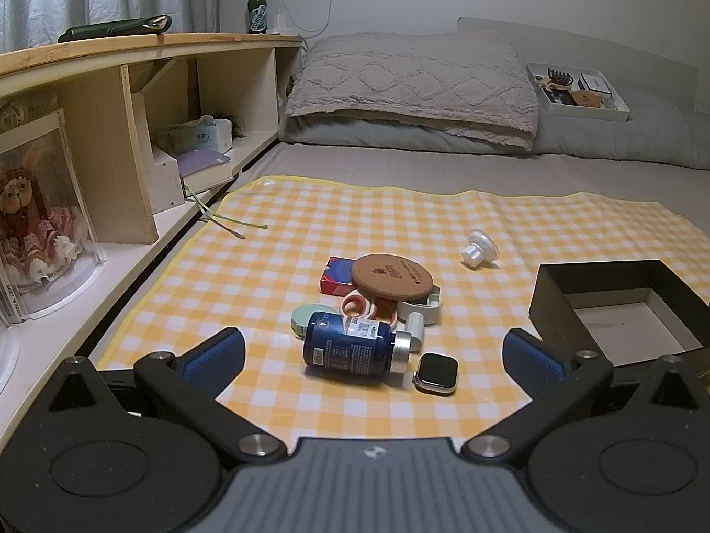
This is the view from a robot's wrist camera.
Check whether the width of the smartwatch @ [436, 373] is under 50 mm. yes
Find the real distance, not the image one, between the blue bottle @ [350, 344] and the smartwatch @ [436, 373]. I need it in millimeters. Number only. 87
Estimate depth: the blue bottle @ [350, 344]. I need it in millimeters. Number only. 326
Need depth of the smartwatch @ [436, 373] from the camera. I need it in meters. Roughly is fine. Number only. 0.34
